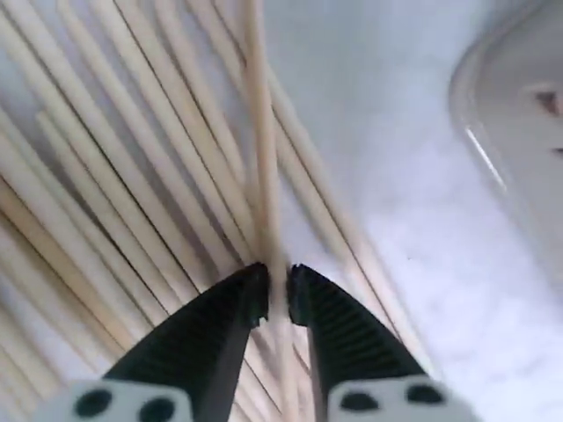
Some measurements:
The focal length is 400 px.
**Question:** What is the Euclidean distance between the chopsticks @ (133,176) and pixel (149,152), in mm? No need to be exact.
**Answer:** 9 mm

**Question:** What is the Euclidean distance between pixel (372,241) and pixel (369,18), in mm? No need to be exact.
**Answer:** 73 mm

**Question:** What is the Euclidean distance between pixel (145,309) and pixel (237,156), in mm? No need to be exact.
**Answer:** 59 mm

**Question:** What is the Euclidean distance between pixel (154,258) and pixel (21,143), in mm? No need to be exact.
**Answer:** 50 mm

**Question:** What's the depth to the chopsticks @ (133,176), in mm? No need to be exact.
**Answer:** 123 mm

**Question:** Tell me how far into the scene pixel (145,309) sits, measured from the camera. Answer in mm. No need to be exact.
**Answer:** 133 mm

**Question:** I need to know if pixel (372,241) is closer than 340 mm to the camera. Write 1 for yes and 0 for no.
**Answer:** 1

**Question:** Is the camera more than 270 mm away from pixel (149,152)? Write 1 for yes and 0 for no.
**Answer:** 0

